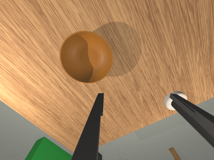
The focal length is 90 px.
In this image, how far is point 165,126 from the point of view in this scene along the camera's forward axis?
5.268 feet

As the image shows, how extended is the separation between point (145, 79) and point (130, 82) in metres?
0.06

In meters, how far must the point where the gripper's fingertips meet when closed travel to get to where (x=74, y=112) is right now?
0.36

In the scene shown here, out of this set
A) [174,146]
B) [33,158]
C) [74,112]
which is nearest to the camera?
[74,112]

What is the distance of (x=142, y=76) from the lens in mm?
359

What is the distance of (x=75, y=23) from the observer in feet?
0.90

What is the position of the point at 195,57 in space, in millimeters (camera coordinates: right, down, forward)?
(322, -82, 339)

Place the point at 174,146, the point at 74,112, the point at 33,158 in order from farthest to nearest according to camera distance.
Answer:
the point at 174,146 → the point at 33,158 → the point at 74,112

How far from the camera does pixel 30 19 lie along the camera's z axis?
26.4cm

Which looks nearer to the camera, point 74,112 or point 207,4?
point 207,4

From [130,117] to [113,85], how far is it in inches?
7.70

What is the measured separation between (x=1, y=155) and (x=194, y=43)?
9.695ft

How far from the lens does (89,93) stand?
378 mm

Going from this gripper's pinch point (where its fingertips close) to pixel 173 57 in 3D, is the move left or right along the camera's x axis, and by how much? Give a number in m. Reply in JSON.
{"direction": "right", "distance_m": 0.198}

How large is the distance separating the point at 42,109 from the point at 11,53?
0.23 metres

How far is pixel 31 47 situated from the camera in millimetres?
294

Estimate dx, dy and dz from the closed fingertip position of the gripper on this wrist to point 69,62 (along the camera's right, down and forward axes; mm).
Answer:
(-159, -75, 173)

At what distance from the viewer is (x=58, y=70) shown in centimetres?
33.0

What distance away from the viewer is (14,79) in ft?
1.10

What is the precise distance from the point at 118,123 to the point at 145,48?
0.35 metres

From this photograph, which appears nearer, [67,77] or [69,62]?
[69,62]

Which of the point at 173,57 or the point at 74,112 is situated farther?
the point at 74,112

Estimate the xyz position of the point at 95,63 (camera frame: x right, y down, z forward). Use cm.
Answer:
(-4.0, -5.8, 32.3)

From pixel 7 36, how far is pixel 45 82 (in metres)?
0.17

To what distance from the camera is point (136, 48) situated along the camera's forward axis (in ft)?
1.03

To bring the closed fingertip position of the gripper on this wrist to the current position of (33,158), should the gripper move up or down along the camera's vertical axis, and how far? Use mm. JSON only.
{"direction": "down", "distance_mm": 1041}

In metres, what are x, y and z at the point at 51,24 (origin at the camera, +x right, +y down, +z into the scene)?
(-0.162, -0.161, 0.272)
